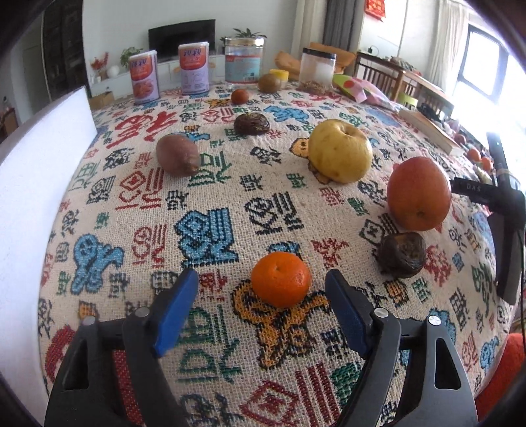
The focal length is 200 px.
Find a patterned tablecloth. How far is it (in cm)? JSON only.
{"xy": [214, 184], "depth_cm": 18.0}
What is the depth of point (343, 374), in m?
0.086
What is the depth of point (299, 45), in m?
1.864
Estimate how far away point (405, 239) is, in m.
0.121
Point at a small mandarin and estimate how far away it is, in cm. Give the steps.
Position in the image: (281, 279)
Edge pixels: (263, 301), (299, 257)
Apparent size = √((299 − 263)² + (301 − 257)²) = 57 px
Physical size ≈ 3.2 cm
Depth = focal length × physical size / apparent size = 200 × 3.2 / 57 = 11.2 cm
